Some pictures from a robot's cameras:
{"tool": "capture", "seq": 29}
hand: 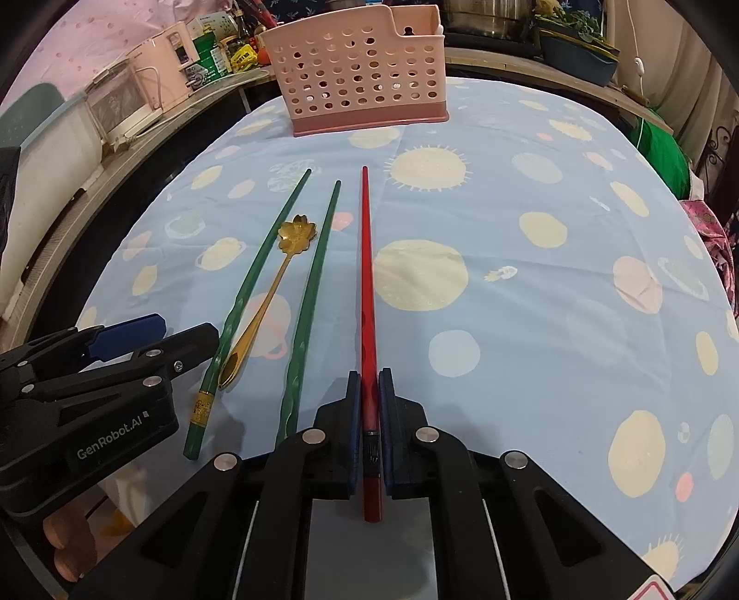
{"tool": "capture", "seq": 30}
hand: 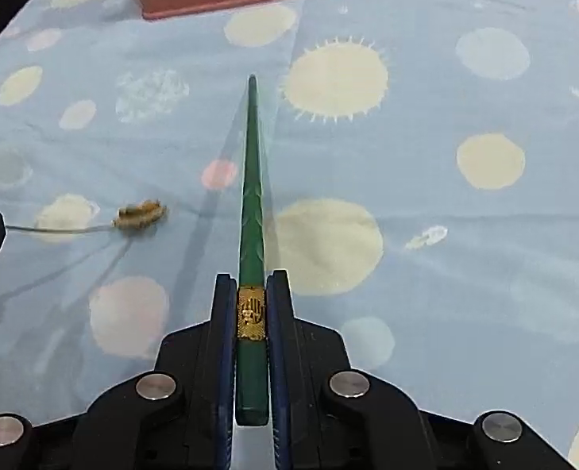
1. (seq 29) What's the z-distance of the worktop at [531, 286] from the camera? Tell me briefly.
Looks like 5.6 inches.
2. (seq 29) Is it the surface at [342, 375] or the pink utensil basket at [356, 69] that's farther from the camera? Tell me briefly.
The pink utensil basket at [356, 69], it's more distant.
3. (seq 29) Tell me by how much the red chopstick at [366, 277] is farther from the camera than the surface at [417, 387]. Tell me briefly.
The red chopstick at [366, 277] is farther by 1.3 inches.
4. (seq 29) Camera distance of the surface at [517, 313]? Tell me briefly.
Depth: 5.4 inches.
